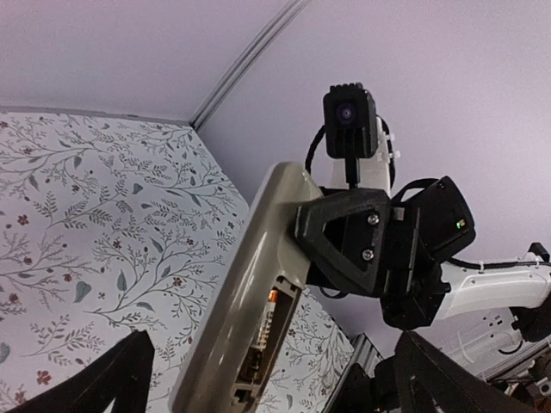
ok so the surface at 53,108 and the surface at 368,140, which one is further away from the camera in this shot
Answer: My answer is the surface at 53,108.
Please report the distance between the lens and the surface at 179,200. Report lengths in m. Roughly is fine.
Answer: Estimated at 0.54 m.
Give me the direct distance from the surface at 368,140 to the surface at 231,276. Report lengths in m. Roughly is fine.
Answer: Approximately 0.13 m.
How far into the scene is the surface at 311,323, counting from the camera in m? Roughly is fine.
Answer: About 0.57 m from the camera.
What's farther from the viewpoint: the surface at 470,206 or the surface at 231,276?
Answer: The surface at 470,206 is further.
Find the distance between the surface at 364,82 and the camera. Report lengths in m. Roughly is fine.
Answer: Maybe 0.61 m.
Any idea how far the surface at 179,200 is from the surface at 311,323 in m? Roughly is fine.
Answer: Close to 0.36 m.
